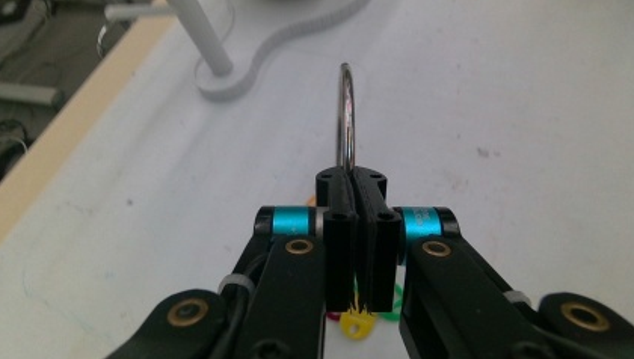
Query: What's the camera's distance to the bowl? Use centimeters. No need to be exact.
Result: Not visible
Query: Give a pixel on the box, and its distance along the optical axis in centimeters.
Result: Not in frame
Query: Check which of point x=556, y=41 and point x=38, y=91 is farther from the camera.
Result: point x=38, y=91
